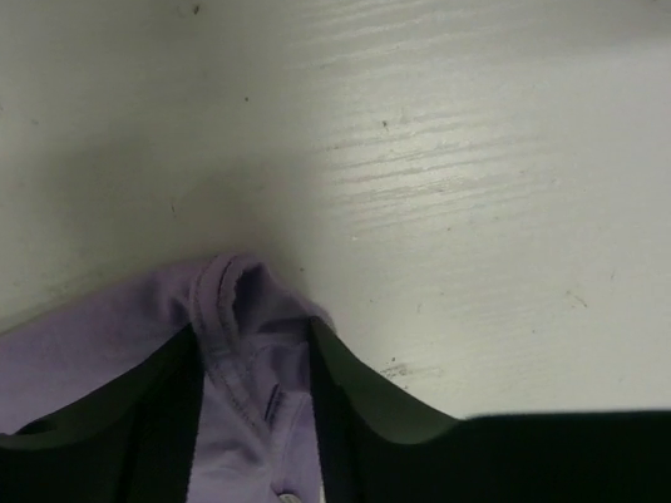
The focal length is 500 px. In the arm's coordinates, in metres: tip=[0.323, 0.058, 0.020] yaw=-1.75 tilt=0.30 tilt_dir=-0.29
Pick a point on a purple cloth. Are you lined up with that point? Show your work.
Purple cloth: at (257, 462)
Where the gripper would land: (255, 330)
Error right in the image ≈ -0.002 m
Error up in the image ≈ -0.051 m
Image right, in the arm's axes = (cos(yaw), sin(yaw)) = (cos(-1.75), sin(-1.75)) = (-0.178, -0.984)
Image up, in the arm's axes = (-sin(yaw), cos(yaw)) = (0.984, -0.178)
Move = error right · image right + error up · image up = -0.002 · (-0.178, -0.984) + (-0.051) · (0.984, -0.178) = (-0.050, 0.011) m
Target = tip + move = (0.323, 0.058) + (-0.050, 0.011) = (0.273, 0.069) m
Distance to move = √((-0.050)² + 0.011²) = 0.051 m
Lined up (within 0.02 m)? 0.051 ≥ 0.02, so no
